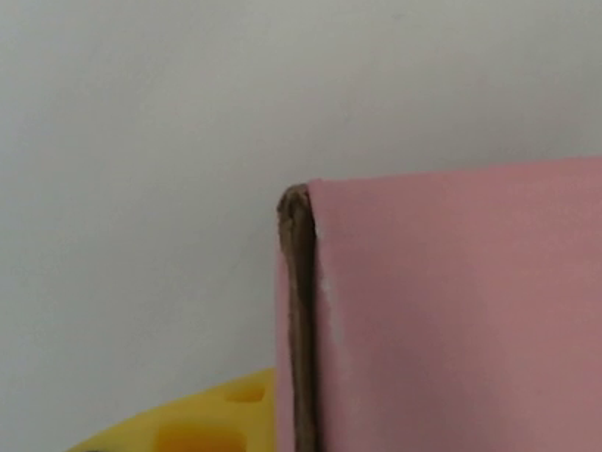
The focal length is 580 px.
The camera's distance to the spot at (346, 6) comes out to 27 centimetres.
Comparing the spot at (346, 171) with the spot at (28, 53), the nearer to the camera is the spot at (346, 171).
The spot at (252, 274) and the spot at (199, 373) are 5 centimetres apart.
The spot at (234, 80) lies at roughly 29 centimetres from the camera.
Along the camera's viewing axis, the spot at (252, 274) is 28 centimetres out.
